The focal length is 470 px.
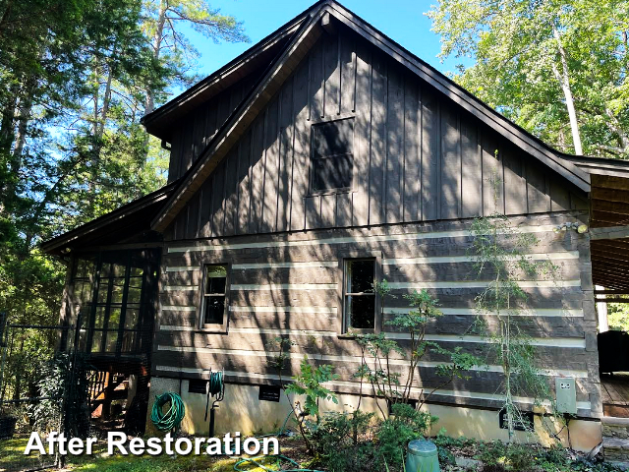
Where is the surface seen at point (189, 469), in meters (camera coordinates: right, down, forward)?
(-1.89, 3.51, 7.10)

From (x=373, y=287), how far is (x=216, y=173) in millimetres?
4472

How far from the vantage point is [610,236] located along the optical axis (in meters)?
6.78

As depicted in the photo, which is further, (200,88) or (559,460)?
(200,88)

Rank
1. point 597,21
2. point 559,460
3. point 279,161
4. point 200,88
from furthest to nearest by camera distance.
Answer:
1. point 597,21
2. point 200,88
3. point 279,161
4. point 559,460

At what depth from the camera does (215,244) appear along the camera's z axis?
10.1m

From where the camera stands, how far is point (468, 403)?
285 inches

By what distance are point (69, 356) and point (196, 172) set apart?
13.9 ft

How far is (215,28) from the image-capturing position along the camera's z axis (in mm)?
25750

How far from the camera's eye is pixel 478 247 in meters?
7.42

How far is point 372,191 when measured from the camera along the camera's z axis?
28.1 ft

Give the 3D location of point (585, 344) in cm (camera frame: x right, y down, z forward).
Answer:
(383, 153, 666)

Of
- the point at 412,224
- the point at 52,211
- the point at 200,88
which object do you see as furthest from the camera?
the point at 52,211

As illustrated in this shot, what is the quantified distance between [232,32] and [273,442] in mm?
23397

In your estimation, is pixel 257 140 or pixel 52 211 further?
pixel 52 211

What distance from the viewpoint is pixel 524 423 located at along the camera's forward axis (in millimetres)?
6711

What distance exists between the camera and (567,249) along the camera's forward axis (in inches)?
275

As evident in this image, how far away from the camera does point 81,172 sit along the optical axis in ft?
54.2

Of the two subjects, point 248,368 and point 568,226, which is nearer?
point 568,226

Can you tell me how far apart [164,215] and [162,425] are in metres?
4.30

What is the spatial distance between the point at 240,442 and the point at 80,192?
1270 centimetres

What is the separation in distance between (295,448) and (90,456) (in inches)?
152

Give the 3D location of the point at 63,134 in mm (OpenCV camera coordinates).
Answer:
(-9528, -3860, 17891)
